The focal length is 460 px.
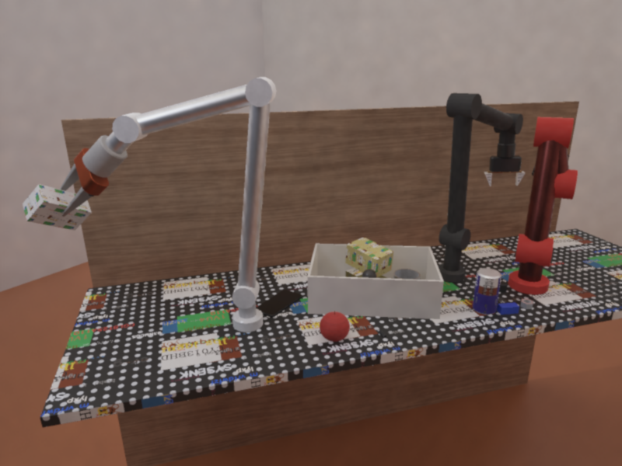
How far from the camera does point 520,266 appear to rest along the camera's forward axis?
147.7 centimetres

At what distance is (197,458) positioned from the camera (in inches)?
78.99

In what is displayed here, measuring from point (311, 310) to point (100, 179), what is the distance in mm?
667

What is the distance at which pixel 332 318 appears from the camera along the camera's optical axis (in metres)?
1.192

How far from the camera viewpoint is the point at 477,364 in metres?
2.309

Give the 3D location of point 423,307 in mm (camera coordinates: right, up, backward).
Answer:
(320, -211, -1311)

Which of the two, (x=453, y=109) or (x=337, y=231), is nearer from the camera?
(x=453, y=109)

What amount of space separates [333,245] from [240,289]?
431mm

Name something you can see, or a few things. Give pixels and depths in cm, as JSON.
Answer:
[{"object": "box", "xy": [368, 256], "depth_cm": 138.6}, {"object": "phone", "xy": [278, 303], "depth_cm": 139.9}, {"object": "block", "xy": [508, 308], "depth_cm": 133.5}, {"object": "can", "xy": [487, 291], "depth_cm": 131.2}]

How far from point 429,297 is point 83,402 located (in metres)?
0.901

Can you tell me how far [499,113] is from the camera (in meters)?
1.515

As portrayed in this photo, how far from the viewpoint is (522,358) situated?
93.82 inches

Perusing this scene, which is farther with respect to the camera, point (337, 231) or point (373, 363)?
point (337, 231)

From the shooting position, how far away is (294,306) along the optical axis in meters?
1.397

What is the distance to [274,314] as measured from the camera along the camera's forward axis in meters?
1.338

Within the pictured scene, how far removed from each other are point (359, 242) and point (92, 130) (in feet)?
3.055

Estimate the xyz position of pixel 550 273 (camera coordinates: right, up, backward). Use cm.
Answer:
(82.9, -14.1, -159.6)

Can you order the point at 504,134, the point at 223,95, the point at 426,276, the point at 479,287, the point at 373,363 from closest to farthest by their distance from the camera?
the point at 223,95 < the point at 373,363 < the point at 479,287 < the point at 426,276 < the point at 504,134
